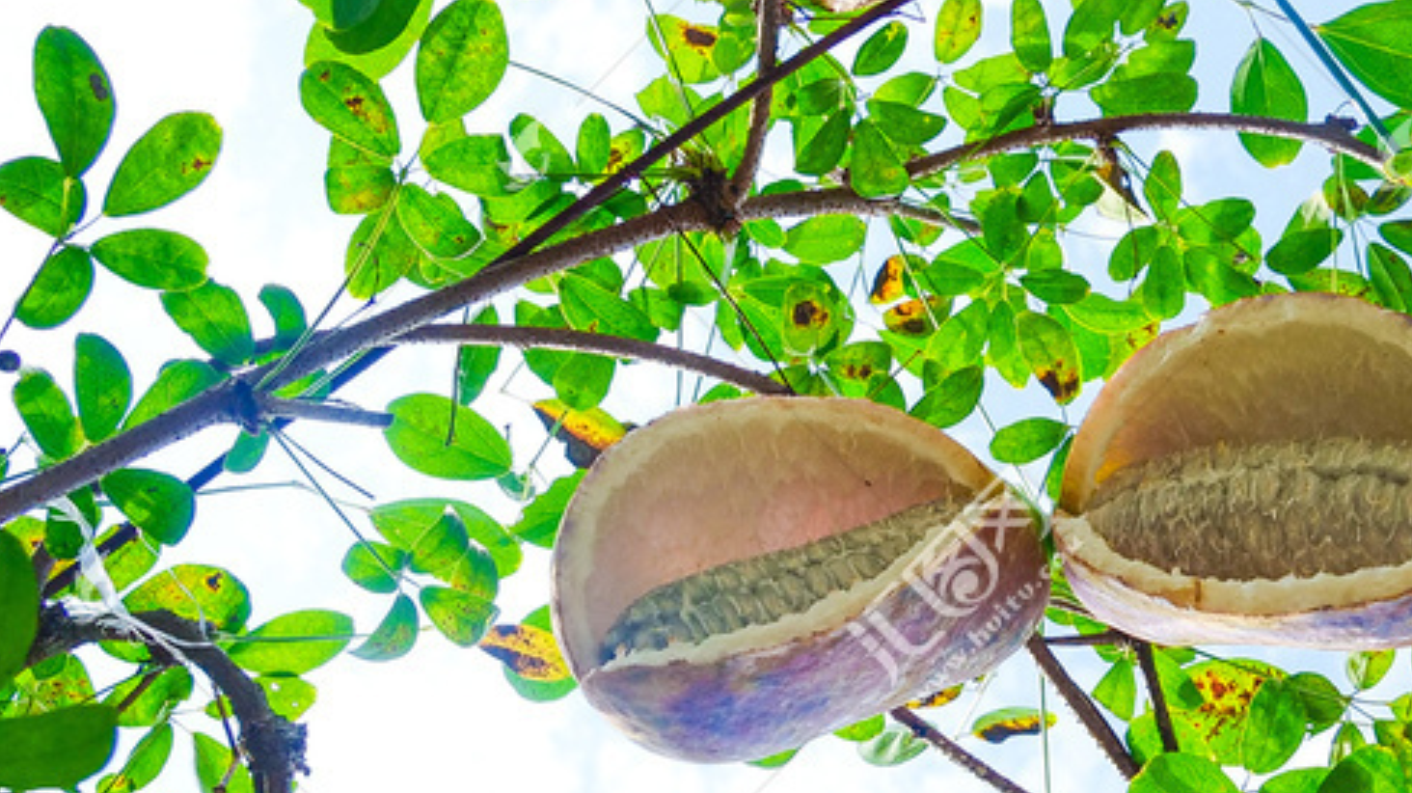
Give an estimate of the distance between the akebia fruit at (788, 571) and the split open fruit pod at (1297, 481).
~96 mm.
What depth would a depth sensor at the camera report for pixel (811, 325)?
~522 mm.
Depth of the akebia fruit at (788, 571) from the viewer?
~343 mm.
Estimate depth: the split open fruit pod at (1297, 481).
~356 mm.
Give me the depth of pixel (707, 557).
~344 mm.
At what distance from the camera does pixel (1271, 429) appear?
~356 mm.
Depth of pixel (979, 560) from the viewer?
~332 mm.
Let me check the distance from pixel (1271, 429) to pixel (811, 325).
~198 mm.
